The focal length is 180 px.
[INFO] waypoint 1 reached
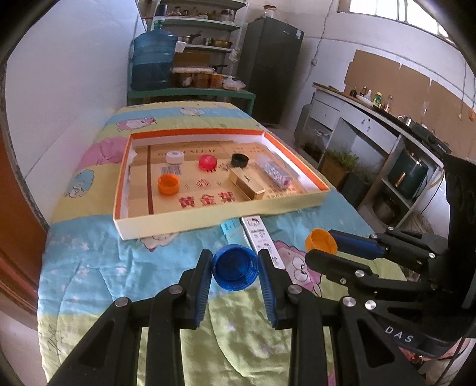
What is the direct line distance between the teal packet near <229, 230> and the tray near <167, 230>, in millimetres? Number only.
69

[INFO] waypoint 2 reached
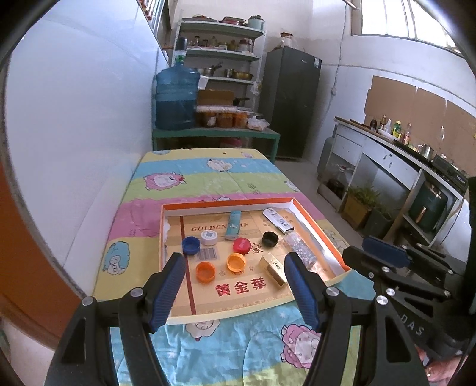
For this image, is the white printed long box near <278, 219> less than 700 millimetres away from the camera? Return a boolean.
True

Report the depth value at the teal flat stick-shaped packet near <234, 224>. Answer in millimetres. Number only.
344

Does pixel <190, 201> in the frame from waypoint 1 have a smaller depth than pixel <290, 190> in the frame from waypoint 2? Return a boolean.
True

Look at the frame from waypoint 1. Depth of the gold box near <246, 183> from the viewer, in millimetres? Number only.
253

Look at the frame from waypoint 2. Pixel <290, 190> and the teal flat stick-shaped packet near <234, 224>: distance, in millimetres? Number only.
258

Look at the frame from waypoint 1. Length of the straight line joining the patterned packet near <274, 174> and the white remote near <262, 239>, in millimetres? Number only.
138

